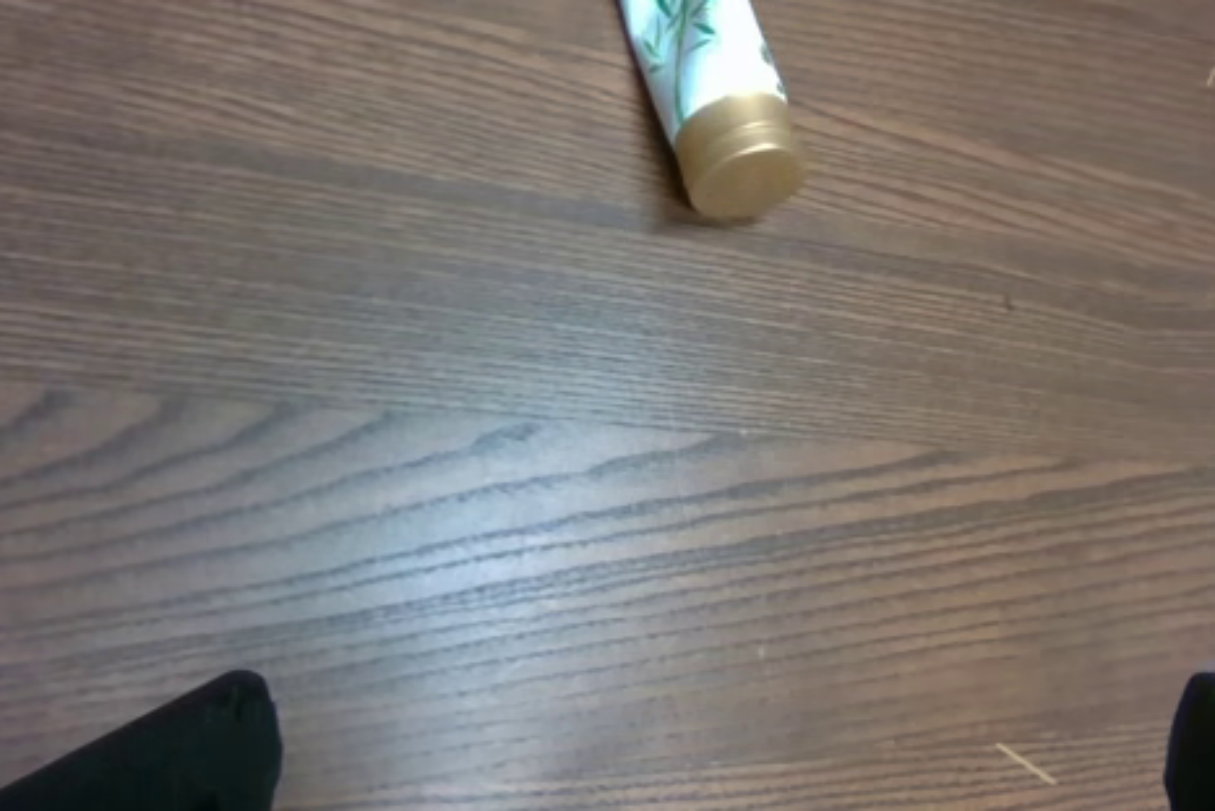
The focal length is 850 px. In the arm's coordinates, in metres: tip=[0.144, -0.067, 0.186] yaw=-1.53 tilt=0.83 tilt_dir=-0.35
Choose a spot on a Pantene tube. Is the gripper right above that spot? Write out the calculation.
Pantene tube: pixel (692, 27)
Going straight down, the gripper lands at: (465, 689)
Gap right in the image ≈ 0.058 m
Gap up in the image ≈ 0.250 m
Image right, in the arm's axes = (cos(yaw), sin(yaw)) = (cos(-1.53), sin(-1.53)) = (0.041, -0.999)
Image up, in the arm's axes = (-sin(yaw), cos(yaw)) = (0.999, 0.041)
Move = gap right × image right + gap up × image up = 0.058 × (0.041, -0.999) + 0.250 × (0.999, 0.041) = (0.252, -0.048) m
Goal = tip + move = (0.144, -0.067) + (0.252, -0.048) = (0.396, -0.115) m
Length of the move = √(0.252² + (-0.048)²) = 0.257 m
Lined up (within 0.02 m)? 0.257 ≥ 0.02, so no
